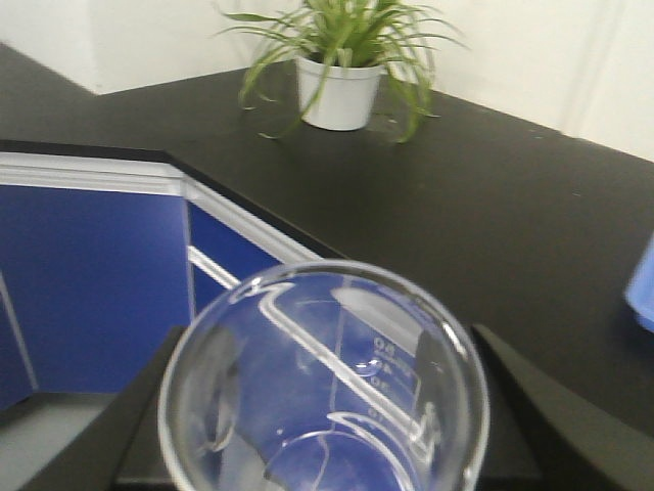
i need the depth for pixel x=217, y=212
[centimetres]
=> The distance from the camera to pixel x=217, y=212 is 88.4 centimetres.
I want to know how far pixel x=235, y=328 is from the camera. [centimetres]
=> Pixel x=235, y=328 is at a depth of 11.3 centimetres.
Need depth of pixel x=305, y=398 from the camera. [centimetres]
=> The camera is separated from pixel x=305, y=398 by 12.0 centimetres.
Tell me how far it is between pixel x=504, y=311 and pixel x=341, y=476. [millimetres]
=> Pixel x=341, y=476 lies at a distance from pixel x=504, y=311 of about 511 millimetres.
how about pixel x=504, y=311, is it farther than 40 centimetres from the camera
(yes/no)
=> Yes.
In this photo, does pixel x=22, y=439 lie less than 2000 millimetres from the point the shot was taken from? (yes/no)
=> Yes.
